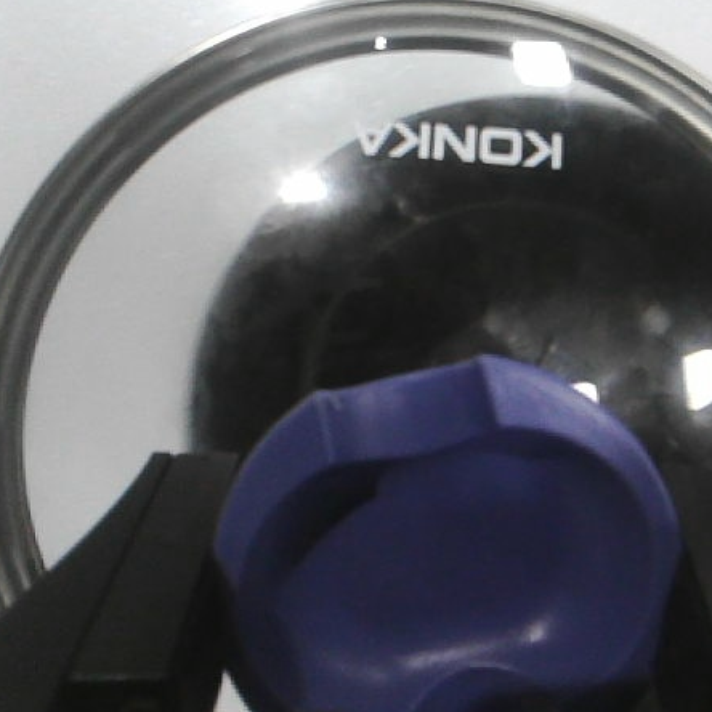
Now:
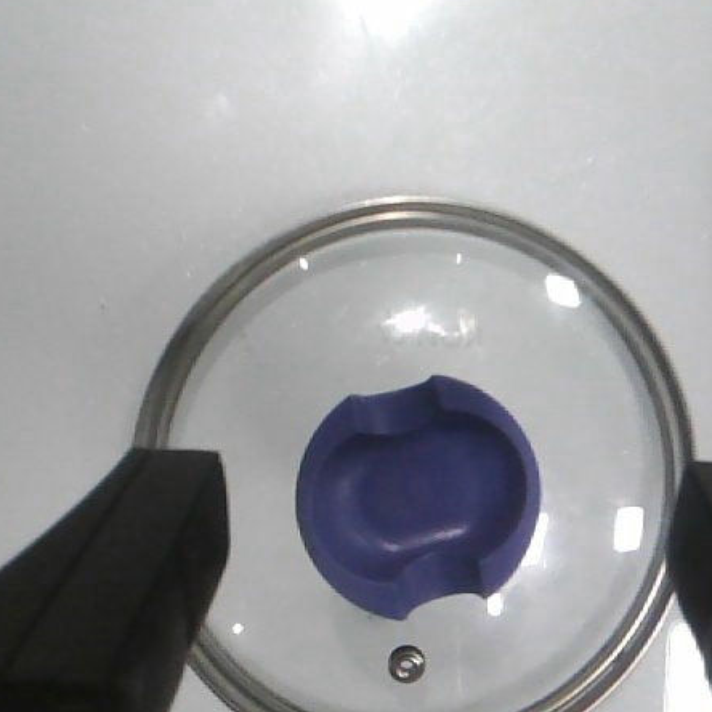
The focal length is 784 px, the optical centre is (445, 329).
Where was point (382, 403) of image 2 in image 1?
moved
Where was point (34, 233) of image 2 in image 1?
out of view
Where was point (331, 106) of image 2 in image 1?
out of view
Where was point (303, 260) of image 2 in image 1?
out of view
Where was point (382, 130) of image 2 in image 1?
out of view
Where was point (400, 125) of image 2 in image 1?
out of view
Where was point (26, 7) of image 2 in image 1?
out of view
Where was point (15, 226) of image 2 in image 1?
out of view
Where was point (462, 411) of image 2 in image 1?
moved
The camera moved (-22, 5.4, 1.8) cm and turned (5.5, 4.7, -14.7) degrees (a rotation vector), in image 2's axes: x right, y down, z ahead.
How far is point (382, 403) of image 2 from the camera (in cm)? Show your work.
Match in image 1: it moved, so can't triangulate
Depth ≈ 20.1 cm
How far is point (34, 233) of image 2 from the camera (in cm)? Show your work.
Match in image 1: out of view, so can't triangulate
Depth ≈ 25.6 cm
